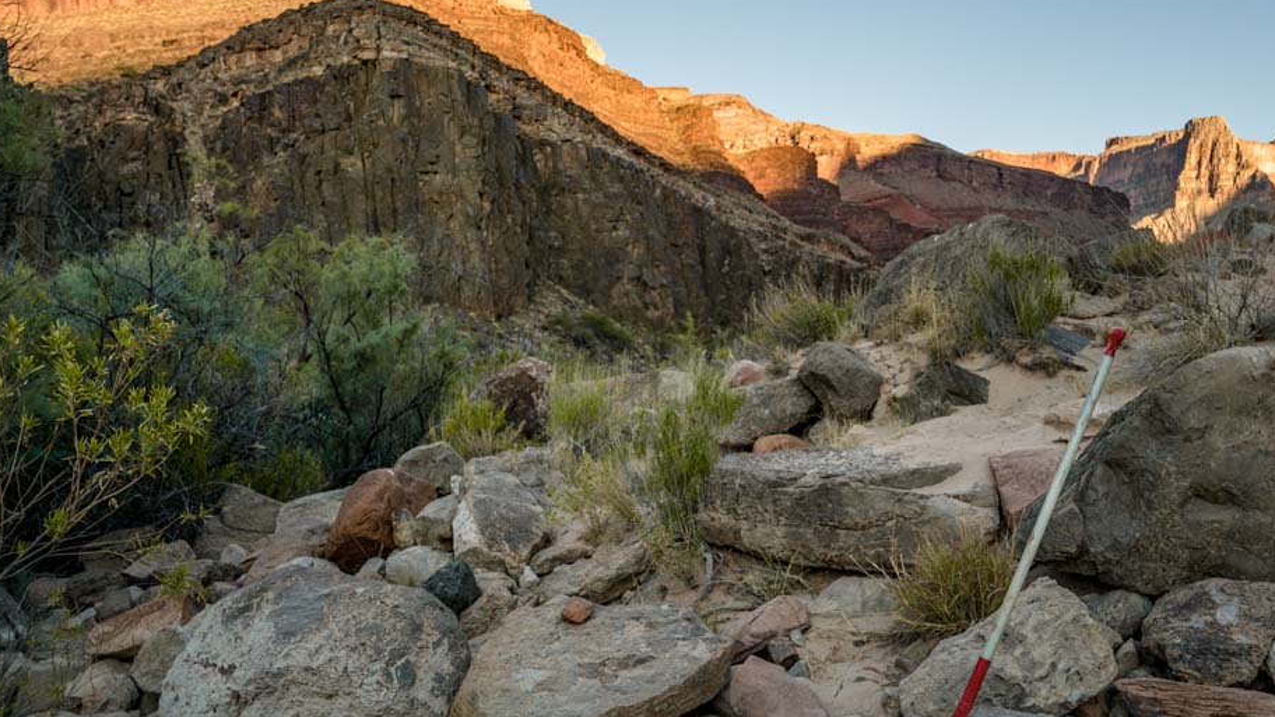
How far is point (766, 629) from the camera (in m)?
3.516
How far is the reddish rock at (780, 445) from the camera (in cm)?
511.3
